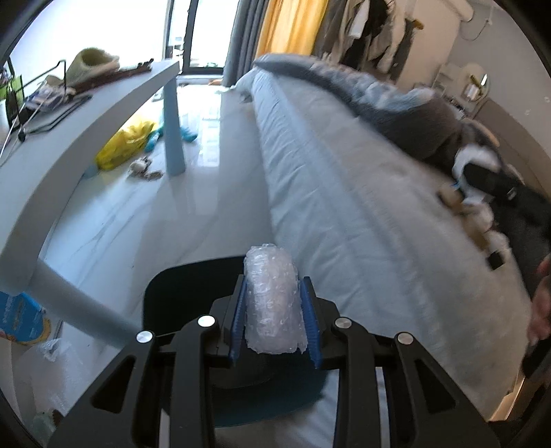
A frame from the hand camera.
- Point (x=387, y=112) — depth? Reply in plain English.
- Roughly 27.3 centimeters.
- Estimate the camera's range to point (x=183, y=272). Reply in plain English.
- Roughly 28.1 centimeters from the viewpoint.
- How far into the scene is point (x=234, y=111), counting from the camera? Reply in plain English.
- Point (x=234, y=111) sits about 124.1 centimeters away.
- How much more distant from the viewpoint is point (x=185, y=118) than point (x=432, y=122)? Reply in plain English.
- Approximately 85.7 centimeters.
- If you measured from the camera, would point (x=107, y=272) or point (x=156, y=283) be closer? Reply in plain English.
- The closer one is point (x=156, y=283).
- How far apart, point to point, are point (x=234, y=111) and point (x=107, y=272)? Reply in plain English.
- 121.3 centimeters
